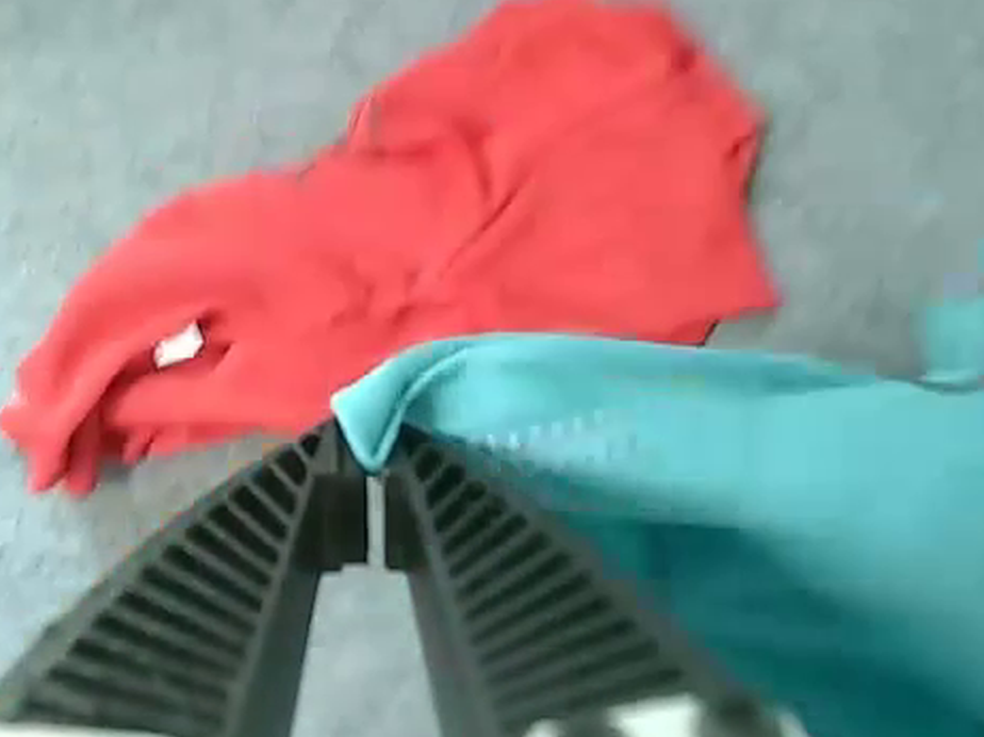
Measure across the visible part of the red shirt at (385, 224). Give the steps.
Real size: about 28.0 cm
Edge pixels: (63, 304), (762, 132)
Size in pixels = sqrt((762 - 63)^2 + (304 - 132)^2) = 720 px
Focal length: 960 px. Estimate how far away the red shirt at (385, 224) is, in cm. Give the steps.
Depth = focal length * real size / size in pixels = 960 * 28.0 / 720 = 37.3 cm
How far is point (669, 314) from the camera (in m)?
0.342
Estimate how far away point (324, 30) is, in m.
0.481
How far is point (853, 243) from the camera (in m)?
0.350
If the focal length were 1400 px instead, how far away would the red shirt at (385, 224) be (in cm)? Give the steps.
Depth = focal length * real size / size in pixels = 1400 * 28.0 / 720 = 54.4 cm
